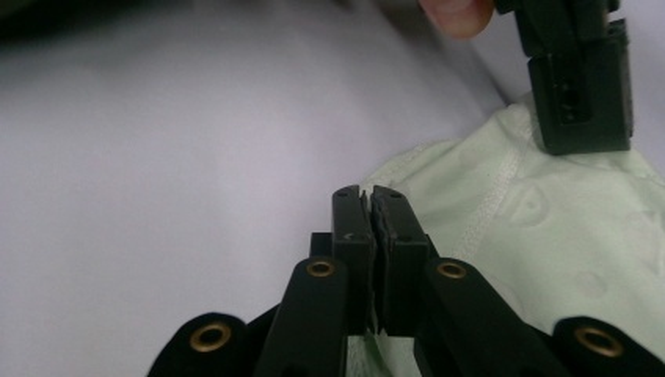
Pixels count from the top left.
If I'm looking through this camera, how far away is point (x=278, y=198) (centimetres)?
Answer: Roughly 12.3 centimetres
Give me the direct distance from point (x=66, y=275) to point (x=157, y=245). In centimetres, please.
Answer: Roughly 2.9 centimetres
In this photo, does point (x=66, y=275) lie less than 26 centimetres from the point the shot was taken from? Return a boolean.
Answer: True
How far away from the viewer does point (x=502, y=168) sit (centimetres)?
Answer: Roughly 10.2 centimetres
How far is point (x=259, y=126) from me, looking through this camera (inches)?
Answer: Roughly 5.4 inches
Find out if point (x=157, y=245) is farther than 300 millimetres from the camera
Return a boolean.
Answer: False
